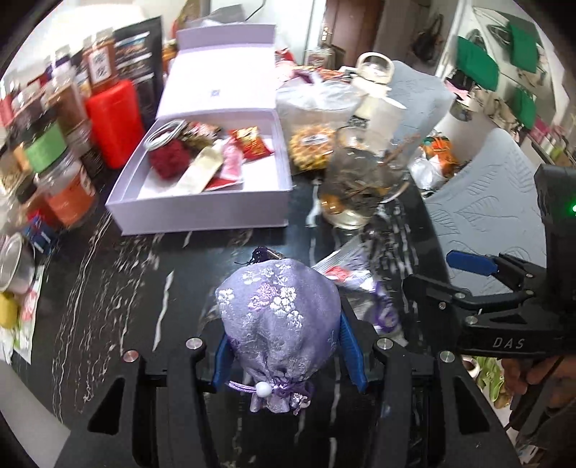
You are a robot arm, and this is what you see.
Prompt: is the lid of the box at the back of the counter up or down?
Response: up, it's open

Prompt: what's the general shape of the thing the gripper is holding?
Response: rounded and puffy, narrowing at the tied end

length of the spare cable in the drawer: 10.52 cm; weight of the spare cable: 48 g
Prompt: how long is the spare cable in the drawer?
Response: the spare cable is 10.52 cm long.

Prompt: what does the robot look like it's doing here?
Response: it seems to be moving a small tied pouch over the counter, maybe to put it in the open box.

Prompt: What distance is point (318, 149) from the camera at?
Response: 30.8 centimeters

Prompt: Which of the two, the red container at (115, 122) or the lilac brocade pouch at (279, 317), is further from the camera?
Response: The red container

